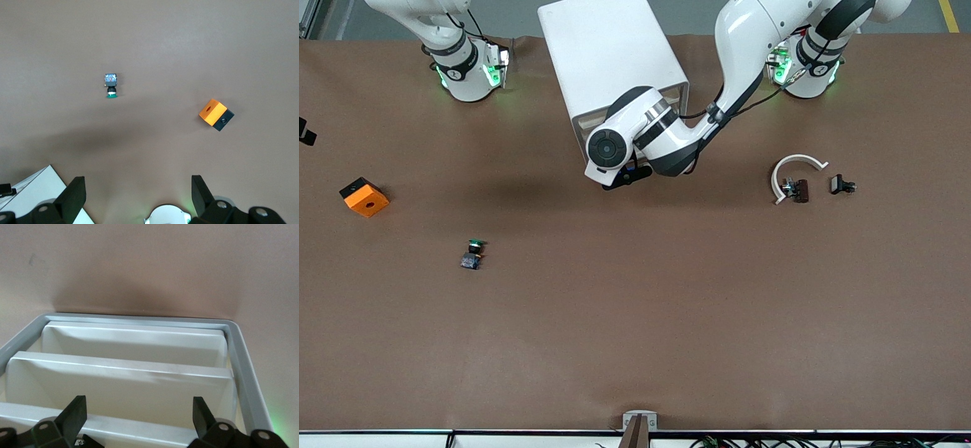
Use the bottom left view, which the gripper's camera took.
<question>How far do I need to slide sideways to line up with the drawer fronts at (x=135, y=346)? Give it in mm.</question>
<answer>12 mm to the left</answer>
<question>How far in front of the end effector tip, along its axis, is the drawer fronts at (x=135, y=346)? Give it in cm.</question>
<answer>approx. 11.0 cm</answer>
